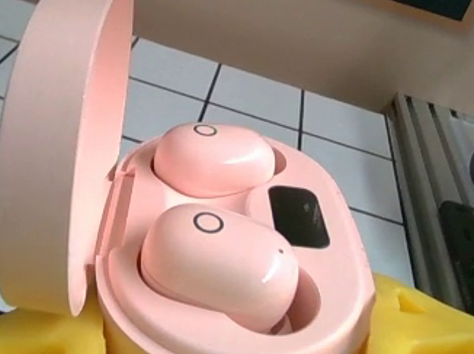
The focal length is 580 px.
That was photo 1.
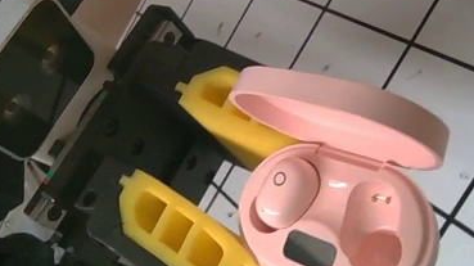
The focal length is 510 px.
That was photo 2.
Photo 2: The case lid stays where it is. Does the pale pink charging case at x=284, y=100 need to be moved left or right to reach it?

right

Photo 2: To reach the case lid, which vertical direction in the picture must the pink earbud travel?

up

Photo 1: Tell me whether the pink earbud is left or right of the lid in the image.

right

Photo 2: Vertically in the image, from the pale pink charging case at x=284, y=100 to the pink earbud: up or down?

down

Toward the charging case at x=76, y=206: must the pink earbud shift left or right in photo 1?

left

